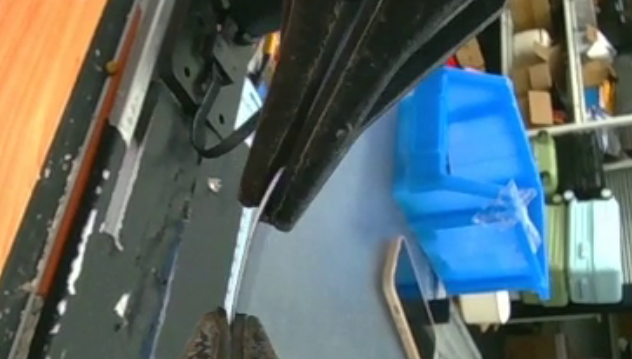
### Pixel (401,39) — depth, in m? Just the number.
0.133

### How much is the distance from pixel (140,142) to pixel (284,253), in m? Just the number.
0.166

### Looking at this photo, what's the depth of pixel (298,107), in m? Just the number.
0.140

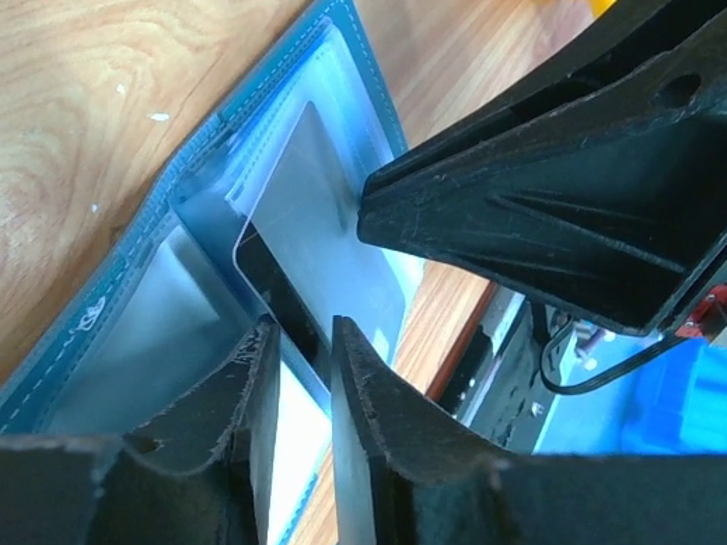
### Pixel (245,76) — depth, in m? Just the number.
0.145

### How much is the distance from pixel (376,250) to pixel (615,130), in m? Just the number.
0.076

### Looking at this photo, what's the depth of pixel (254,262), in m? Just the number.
0.139

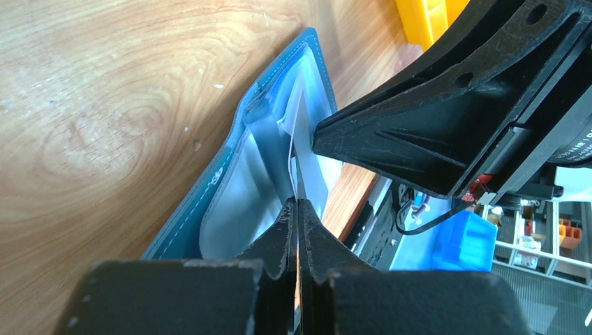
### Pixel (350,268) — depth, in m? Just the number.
0.073

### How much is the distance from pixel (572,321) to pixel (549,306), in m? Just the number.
0.226

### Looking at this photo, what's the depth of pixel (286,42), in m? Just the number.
0.164

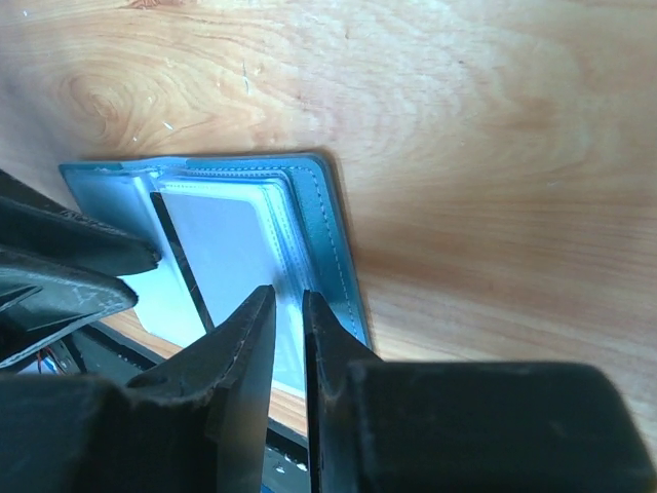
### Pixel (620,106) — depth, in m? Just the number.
0.081

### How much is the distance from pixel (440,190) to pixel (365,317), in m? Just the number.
0.056

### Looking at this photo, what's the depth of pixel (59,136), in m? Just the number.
0.206

